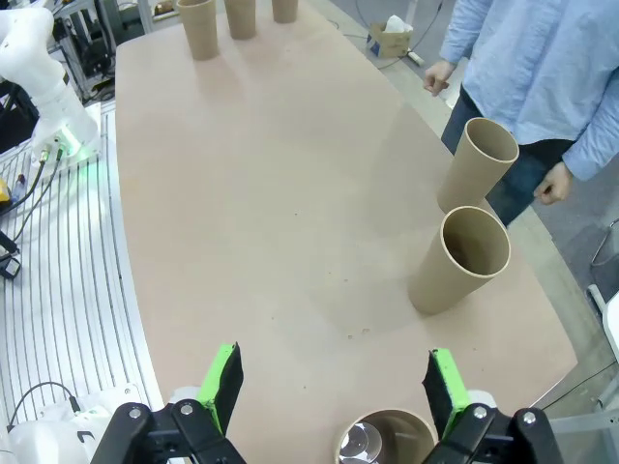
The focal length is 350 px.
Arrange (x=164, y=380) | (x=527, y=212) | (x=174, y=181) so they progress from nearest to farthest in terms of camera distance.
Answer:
(x=164, y=380) → (x=174, y=181) → (x=527, y=212)

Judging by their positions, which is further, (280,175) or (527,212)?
(527,212)

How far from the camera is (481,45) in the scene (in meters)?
0.590

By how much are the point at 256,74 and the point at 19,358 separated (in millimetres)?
810

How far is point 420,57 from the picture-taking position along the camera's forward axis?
7.437 ft

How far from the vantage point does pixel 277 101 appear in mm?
660

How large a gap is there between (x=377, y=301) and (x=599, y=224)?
7.059ft

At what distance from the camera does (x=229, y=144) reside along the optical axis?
0.602 meters

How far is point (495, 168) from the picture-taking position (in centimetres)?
41.2

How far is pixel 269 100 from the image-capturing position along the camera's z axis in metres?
0.663

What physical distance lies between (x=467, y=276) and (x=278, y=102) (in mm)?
513

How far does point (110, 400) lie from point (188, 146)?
1.587ft

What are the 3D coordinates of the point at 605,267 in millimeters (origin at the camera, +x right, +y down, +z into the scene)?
(1792, 126, 1528)

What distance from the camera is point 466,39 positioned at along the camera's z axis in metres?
0.644

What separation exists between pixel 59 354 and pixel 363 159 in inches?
27.27

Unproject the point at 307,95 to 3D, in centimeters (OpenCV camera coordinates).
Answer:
(-0.2, -31.4, 67.3)

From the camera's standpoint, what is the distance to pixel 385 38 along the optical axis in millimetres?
2074

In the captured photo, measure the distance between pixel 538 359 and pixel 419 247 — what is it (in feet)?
0.870

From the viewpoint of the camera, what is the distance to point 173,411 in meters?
0.083

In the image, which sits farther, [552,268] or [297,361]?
[552,268]

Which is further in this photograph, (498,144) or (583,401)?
(583,401)

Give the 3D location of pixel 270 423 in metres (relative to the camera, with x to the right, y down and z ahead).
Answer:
(-0.048, 0.223, 0.395)

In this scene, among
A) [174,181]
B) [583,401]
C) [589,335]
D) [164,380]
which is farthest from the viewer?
[589,335]
